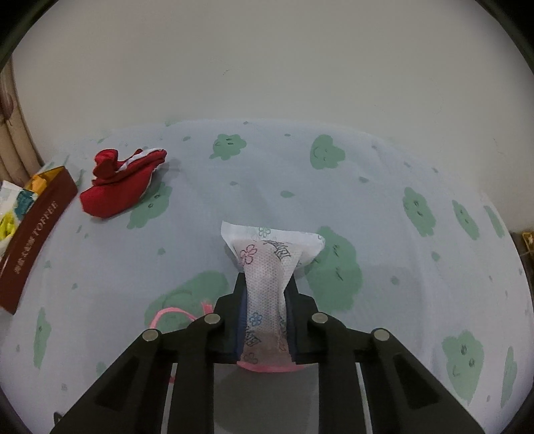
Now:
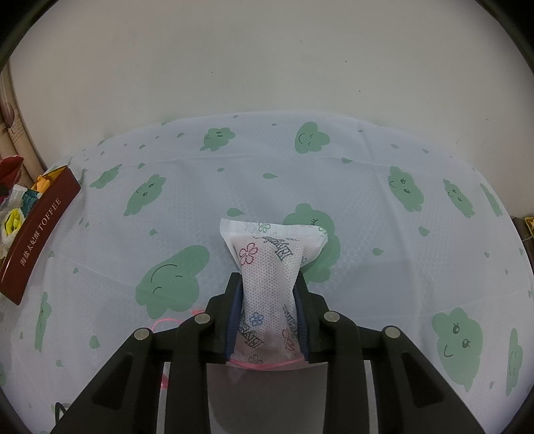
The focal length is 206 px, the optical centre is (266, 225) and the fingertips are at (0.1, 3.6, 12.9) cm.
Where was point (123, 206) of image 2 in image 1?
[125, 217]
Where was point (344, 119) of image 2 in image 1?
[357, 133]
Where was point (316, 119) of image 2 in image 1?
[330, 131]
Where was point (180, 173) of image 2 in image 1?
[188, 183]
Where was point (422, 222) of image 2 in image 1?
[434, 247]
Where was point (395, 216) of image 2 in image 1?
[409, 240]
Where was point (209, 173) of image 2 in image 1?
[221, 186]
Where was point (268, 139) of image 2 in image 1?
[282, 151]
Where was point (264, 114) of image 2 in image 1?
[276, 123]
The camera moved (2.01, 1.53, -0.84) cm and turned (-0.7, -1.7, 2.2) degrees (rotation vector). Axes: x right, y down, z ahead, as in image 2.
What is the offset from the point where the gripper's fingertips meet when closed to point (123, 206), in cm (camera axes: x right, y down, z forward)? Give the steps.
Same point in image 1: (125, 217)
Lens distortion: too large to triangulate
Depth ≈ 18.7 cm
Right of the camera ≈ -15.8 cm
Down from the camera ≈ -2.2 cm
From the fingertips = (right, down, depth) - fingertips = (-15.8, -2.2, 18.7) - (0.1, 3.6, 12.9) = (-15.9, -5.8, 5.8) cm
Between the fingers? no
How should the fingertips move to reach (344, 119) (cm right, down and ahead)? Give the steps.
Same point in image 1: (357, 133)
Lens distortion: too large to triangulate
Depth ≈ 26.6 cm
Right of the camera ≈ 11.8 cm
Down from the camera ≈ -16.2 cm
From the fingertips = (right, down, depth) - fingertips = (11.8, -16.2, 26.6) - (0.1, 3.6, 12.9) = (11.7, -19.8, 13.7) cm
Between the fingers? no
